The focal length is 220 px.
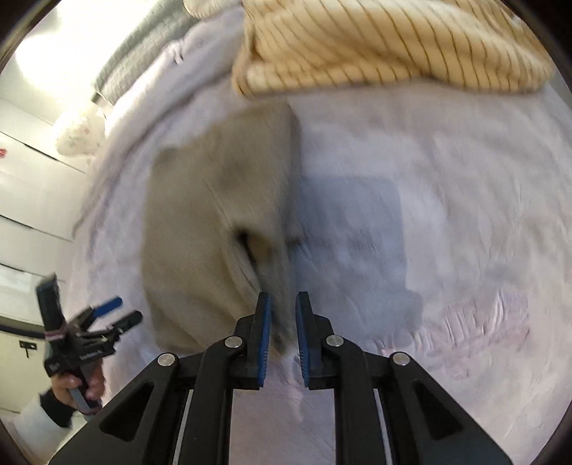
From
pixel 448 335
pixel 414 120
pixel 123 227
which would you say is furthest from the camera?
pixel 123 227

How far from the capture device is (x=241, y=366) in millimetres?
69

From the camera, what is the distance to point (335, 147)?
0.701 feet

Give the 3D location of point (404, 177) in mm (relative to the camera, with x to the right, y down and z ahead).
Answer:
(113, -60, 173)

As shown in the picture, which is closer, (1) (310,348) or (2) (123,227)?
(1) (310,348)

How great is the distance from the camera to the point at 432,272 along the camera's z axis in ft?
0.483

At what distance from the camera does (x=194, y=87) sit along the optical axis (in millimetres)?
367

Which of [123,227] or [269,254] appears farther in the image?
[123,227]

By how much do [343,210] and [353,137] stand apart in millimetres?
83

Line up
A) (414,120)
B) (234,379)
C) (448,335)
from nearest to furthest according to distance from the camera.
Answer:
(234,379), (448,335), (414,120)

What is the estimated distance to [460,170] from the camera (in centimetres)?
14.2

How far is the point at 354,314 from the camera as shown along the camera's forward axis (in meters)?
0.168

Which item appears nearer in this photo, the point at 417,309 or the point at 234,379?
the point at 234,379

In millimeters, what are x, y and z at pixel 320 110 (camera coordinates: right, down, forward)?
(47, -158, 225)

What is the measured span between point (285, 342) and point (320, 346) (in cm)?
8.6

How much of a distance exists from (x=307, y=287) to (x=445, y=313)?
0.125 m

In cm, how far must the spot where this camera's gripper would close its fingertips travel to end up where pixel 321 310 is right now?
6.6

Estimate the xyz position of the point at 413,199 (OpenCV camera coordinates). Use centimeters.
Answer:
(11.7, -3.9, 16.6)

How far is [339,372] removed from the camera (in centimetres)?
6.3

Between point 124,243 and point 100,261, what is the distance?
0.527 ft

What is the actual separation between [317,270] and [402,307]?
8.2 centimetres

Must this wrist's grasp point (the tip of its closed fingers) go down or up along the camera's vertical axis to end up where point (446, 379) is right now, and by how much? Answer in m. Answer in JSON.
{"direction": "down", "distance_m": 0.079}

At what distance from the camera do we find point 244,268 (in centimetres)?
16.9

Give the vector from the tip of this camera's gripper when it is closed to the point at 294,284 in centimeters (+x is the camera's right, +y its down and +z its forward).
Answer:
(1.1, 0.2, 7.1)

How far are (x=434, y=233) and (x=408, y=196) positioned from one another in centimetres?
4.0

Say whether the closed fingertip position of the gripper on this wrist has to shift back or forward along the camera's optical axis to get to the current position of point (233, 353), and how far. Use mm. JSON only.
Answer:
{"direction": "back", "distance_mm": 57}

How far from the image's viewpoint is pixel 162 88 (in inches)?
18.54
